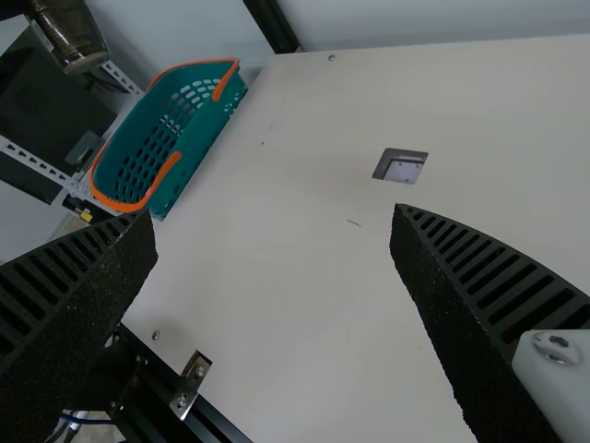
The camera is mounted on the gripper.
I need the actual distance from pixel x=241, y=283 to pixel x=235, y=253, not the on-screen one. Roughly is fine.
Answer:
0.05 m.
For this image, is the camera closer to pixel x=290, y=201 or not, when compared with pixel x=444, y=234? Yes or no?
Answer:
No.
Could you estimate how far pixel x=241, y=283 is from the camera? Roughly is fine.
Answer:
0.51 m.
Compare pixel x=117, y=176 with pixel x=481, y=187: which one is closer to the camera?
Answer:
Pixel x=481, y=187.
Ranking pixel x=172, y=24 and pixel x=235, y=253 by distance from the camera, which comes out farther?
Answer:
Pixel x=172, y=24.
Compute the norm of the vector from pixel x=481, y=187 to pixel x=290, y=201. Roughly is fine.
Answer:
0.25 m.
